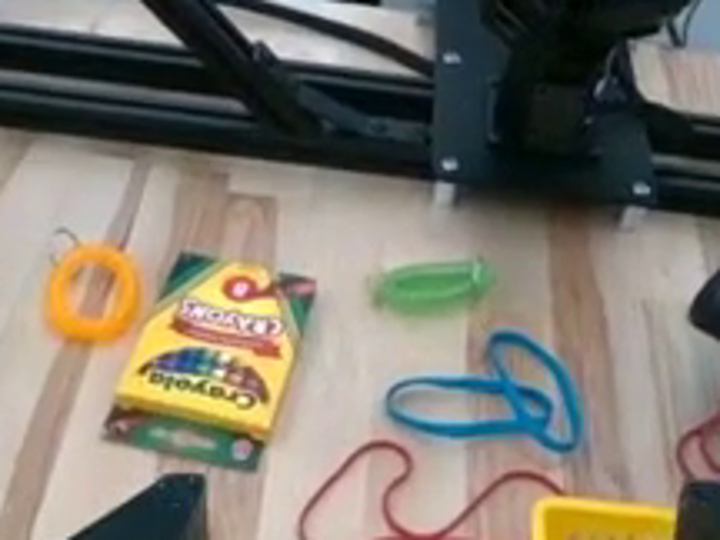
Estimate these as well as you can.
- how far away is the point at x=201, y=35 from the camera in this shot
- About 570mm.
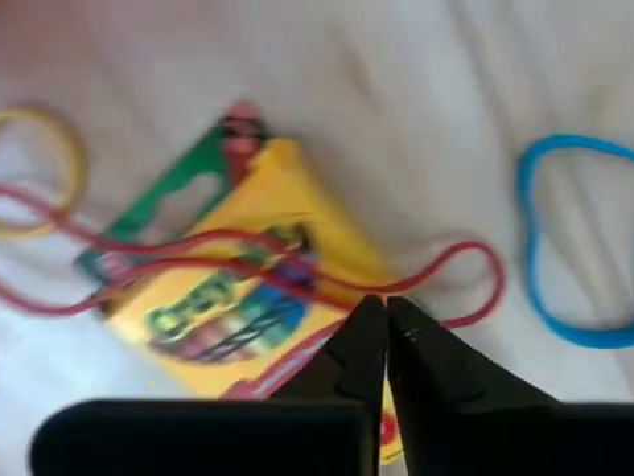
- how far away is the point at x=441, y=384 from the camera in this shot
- About 63mm.
